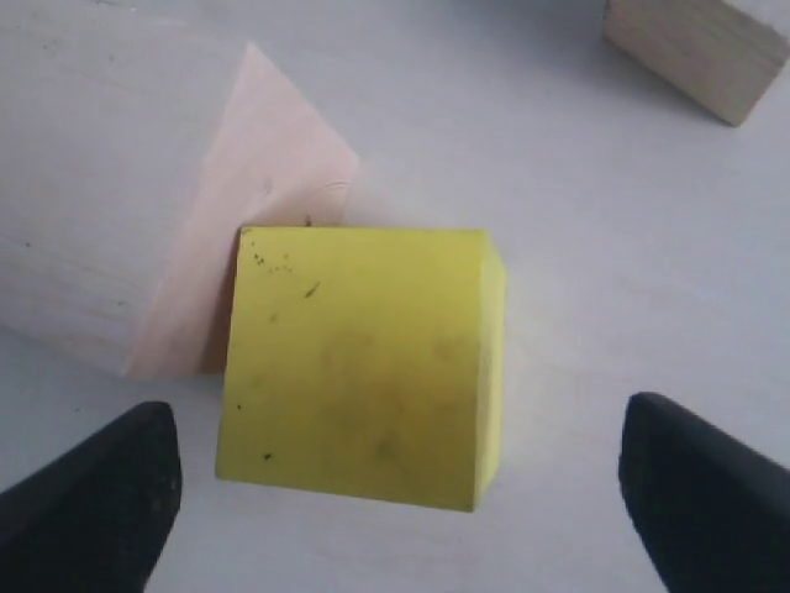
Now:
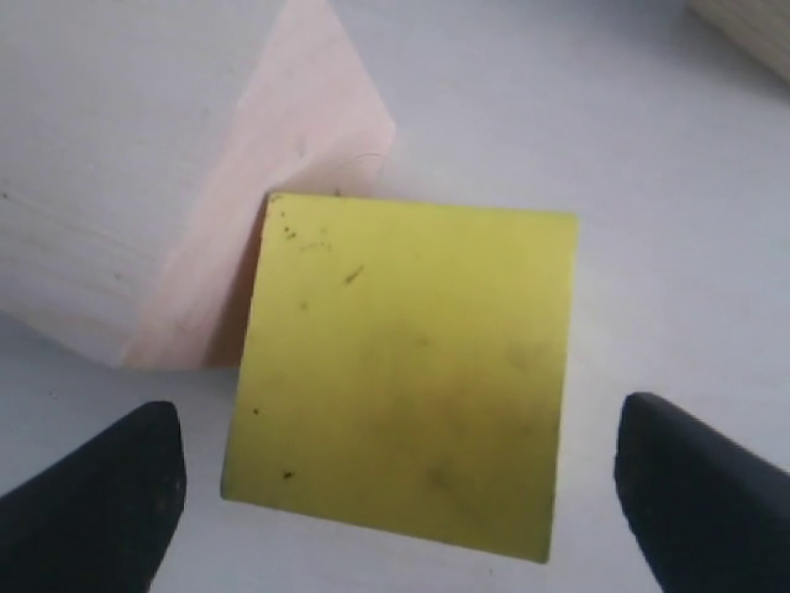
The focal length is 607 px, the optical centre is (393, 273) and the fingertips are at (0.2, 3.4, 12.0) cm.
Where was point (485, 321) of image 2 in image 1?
[416, 321]
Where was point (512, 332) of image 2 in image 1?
[437, 329]
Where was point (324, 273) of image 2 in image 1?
[288, 290]
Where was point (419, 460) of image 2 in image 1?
[368, 437]
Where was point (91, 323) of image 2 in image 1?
[101, 342]
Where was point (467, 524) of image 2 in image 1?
[407, 485]
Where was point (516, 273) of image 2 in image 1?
[438, 280]
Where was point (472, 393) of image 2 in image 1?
[407, 380]
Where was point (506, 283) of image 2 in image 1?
[431, 289]
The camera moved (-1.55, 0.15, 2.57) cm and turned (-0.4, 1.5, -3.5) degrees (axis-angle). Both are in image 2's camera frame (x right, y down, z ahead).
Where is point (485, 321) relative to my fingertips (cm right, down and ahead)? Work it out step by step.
Match in image 1: (416, 321)
Lens distortion: small
Corrected for the turn = (416, 321) rotated by (0.4, -1.5, 3.5) degrees = (397, 318)
Parallax in x = 397 - 485 = -88 px
Pixels from centre = 397 - 393 = 4 px
Depth = (focal length * move right - pixels from centre * move ahead) / parallax = (607 * (-1.55) - 4 * 2.57) / (-88) = (-940.85 - 10.28) / (-88) = -951.13 / (-88) = 10.8 cm
Right of the camera = (x - centre x) * depth / focal length = (485 - 393) * 10.8 / 607 = 1.6 cm
Down from the camera = (y - centre y) * depth / focal length = (321 - 273) * 10.8 / 607 = 0.9 cm
Offset = (right, down, depth) - fingertips = (1.6, 0.9, 10.8) - (0.2, 3.4, 12.0) = (1.4, -2.5, -1.2) cm
Between the fingers? no
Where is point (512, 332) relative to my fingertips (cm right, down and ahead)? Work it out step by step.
Match in image 1: (437, 329)
Lens distortion: small
Corrected for the turn = (437, 329) rotated by (0.4, -1.5, 3.5) degrees = (418, 327)
Parallax in x = 418 - 512 = -94 px
Pixels from centre = 418 - 393 = 25 px
Depth = (focal length * move right - pixels from centre * move ahead) / parallax = (607 * (-1.55) - 25 * 2.57) / (-94) = (-940.85 - 64.25) / (-94) = -1005.1 / (-94) = 10.7 cm
Right of the camera = (x - centre x) * depth / focal length = (512 - 393) * 10.7 / 607 = 2.1 cm
Down from the camera = (y - centre y) * depth / focal length = (332 - 273) * 10.7 / 607 = 1.0 cm
Offset = (right, down, depth) - fingertips = (2.1, 1.0, 10.7) - (0.2, 3.4, 12.0) = (1.9, -2.4, -1.3) cm
Between the fingers? no
